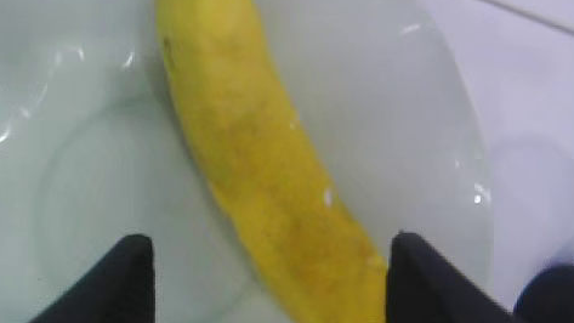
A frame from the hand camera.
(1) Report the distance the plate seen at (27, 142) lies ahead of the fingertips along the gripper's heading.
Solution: 0.079 metres
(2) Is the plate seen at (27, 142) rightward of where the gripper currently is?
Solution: No
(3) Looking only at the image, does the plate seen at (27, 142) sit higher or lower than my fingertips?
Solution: Higher
